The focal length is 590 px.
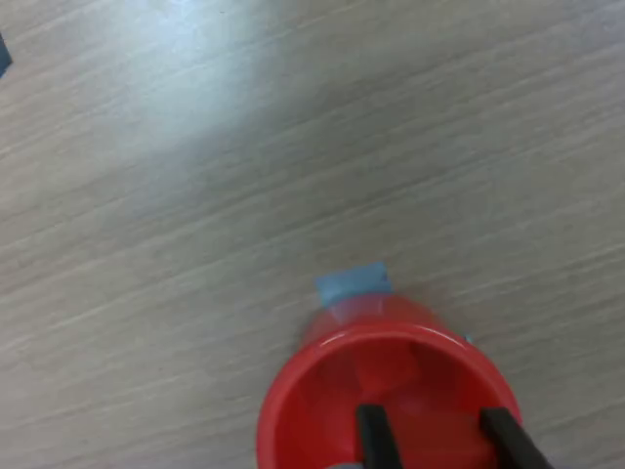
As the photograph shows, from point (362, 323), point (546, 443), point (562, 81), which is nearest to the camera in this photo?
point (362, 323)

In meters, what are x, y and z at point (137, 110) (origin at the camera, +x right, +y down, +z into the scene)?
(-0.079, -0.057, 0.273)

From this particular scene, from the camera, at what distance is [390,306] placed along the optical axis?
0.824 feet

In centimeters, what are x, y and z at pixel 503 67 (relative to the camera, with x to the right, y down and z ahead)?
(8.4, -7.4, 26.4)

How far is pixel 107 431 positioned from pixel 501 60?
0.256 meters

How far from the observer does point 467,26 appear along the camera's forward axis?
262mm

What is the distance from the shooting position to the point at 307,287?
0.283 m

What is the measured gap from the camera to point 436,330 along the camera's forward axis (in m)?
0.208

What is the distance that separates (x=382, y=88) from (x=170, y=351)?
0.524ft

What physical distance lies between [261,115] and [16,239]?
13.0 centimetres

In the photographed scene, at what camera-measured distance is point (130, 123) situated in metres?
0.274

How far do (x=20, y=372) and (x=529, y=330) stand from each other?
24.6 centimetres

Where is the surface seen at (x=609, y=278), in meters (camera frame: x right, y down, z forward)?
(0.137, 0.020, 0.276)

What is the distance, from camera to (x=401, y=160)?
0.272 meters

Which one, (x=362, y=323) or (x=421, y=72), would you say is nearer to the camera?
(x=362, y=323)

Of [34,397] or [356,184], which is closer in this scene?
[356,184]

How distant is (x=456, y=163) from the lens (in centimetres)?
27.1

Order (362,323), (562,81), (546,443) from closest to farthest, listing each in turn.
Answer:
(362,323) < (562,81) < (546,443)

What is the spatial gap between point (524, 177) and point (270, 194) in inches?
4.56

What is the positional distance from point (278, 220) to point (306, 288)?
0.115ft

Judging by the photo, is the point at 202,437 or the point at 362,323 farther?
the point at 202,437

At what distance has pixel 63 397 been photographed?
0.297 metres

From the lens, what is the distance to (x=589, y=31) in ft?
0.852
